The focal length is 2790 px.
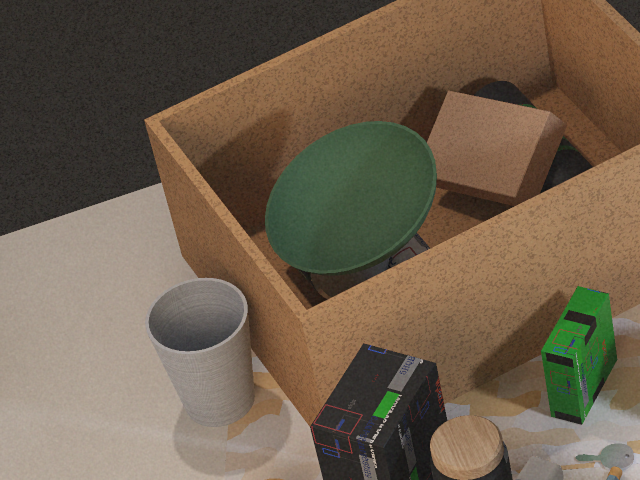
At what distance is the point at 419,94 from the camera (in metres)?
2.56

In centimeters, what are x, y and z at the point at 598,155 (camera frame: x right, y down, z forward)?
(25.4, -7.7, 255.2)

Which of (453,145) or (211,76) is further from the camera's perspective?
(211,76)

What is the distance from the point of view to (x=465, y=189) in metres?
2.49

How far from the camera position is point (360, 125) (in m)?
2.39

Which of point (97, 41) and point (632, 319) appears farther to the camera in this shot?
point (97, 41)

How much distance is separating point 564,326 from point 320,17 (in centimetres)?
177.4

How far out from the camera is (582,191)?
229.6 cm

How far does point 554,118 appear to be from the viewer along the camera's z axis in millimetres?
2456

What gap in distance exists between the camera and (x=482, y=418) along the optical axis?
2148 mm

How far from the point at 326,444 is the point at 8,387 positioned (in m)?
0.41

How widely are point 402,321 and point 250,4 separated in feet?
6.01

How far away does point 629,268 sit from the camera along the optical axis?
7.816 ft

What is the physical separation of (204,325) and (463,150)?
0.29 meters

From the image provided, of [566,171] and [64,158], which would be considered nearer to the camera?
[566,171]

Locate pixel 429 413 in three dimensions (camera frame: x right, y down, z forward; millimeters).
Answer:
(86, 136, 2195)

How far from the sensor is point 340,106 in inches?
99.27
